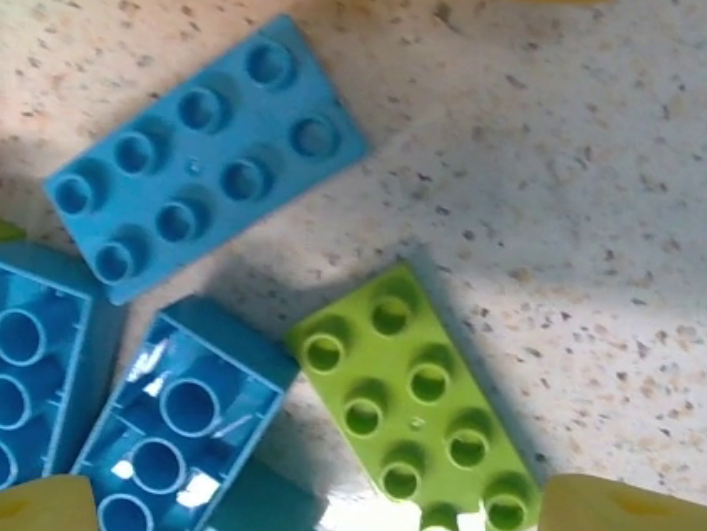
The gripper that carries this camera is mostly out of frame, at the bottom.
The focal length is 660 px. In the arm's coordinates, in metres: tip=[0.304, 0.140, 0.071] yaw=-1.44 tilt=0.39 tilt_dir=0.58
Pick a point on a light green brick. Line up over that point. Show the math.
Light green brick: pixel (413, 417)
Where the gripper would land: (355, 401)
Offset right in the picture ~ 0.013 m
Offset up in the picture ~ -0.004 m
Picture right, in the arm's axes = (cos(yaw), sin(yaw)) = (cos(-1.44), sin(-1.44)) = (0.130, -0.991)
Picture up, in the arm's axes = (-sin(yaw), cos(yaw)) = (0.991, 0.130)
Move = offset right * picture right + offset up * picture up = 0.013 * (0.130, -0.991) + (-0.004) * (0.991, 0.130) = (-0.002, -0.013) m
New position = tip + move = (0.304, 0.140) + (-0.002, -0.013) = (0.302, 0.127) m
Length of the move = sqrt((-0.002)**2 + (-0.013)**2) = 0.013 m
Lined up before the move (within 0.02 m)? 0.013 < 0.02, so yes
